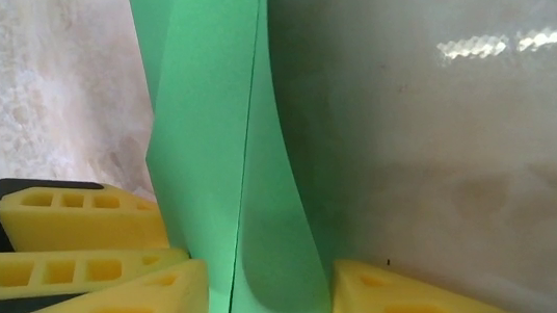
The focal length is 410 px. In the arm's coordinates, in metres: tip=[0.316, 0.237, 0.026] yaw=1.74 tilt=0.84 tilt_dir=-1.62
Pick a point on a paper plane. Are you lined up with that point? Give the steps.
Paper plane: at (215, 130)
Spot straight below the gripper: (284, 269)
Error right in the image ≈ -0.022 m
Error up in the image ≈ 0.030 m
Image right, in the arm's axes = (cos(yaw), sin(yaw)) = (cos(1.74), sin(1.74)) = (-0.168, 0.986)
Image up, in the arm's axes = (-sin(yaw), cos(yaw)) = (-0.986, -0.168)
Move = error right · image right + error up · image up = -0.022 · (-0.168, 0.986) + 0.030 · (-0.986, -0.168) = (-0.026, -0.027) m
Target = tip + move = (0.316, 0.237) + (-0.026, -0.027) = (0.290, 0.210) m
Distance to move = √((-0.026)² + (-0.027)²) = 0.037 m
Lined up (within 0.02 m)? 0.037 ≥ 0.02, so no
